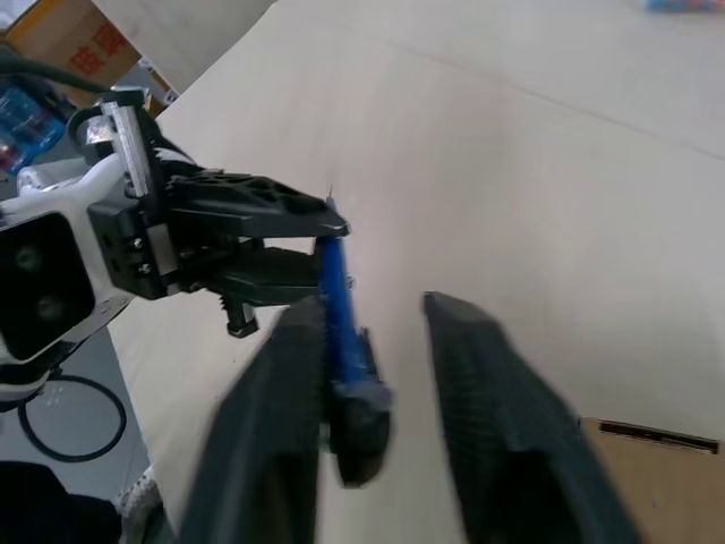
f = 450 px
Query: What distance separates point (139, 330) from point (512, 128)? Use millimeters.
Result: 351 mm.
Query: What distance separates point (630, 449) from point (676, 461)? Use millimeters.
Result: 13 mm.
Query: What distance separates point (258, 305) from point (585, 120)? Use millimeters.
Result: 254 mm.
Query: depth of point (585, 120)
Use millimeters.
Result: 294 mm.
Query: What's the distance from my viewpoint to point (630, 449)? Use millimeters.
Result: 148 mm.
